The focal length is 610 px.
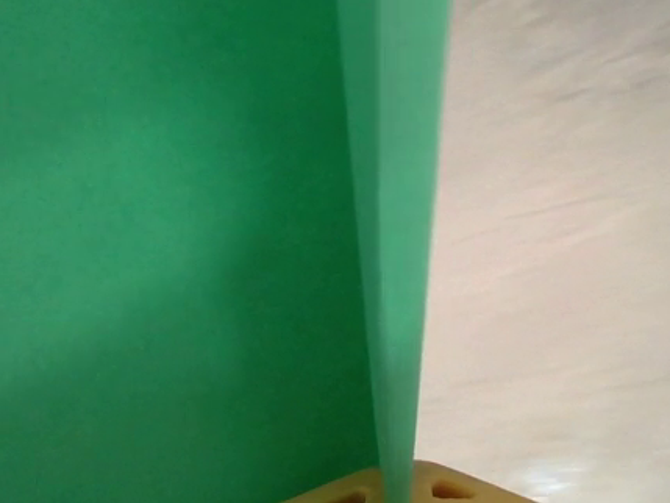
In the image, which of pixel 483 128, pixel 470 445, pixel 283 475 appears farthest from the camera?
pixel 483 128

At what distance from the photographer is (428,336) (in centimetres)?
24.9

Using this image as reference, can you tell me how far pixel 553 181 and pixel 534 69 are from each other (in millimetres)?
55

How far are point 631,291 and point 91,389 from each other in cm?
22.9

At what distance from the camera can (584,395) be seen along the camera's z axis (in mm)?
250

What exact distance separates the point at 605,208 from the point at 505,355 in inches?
3.28

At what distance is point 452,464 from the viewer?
0.240 m

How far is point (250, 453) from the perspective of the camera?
0.387 feet

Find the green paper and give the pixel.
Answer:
(133, 210)

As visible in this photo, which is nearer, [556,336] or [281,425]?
[281,425]

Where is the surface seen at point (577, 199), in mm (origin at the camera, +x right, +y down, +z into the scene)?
(110, -24, 267)

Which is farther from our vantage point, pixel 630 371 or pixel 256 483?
pixel 630 371

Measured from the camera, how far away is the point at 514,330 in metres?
0.253

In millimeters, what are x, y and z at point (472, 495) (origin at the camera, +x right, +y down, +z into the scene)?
(18, 32, 77)

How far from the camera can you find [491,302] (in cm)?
25.5

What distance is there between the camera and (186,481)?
11.7 cm

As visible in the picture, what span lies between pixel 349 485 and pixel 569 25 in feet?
0.885

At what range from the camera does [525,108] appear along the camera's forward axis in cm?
27.4
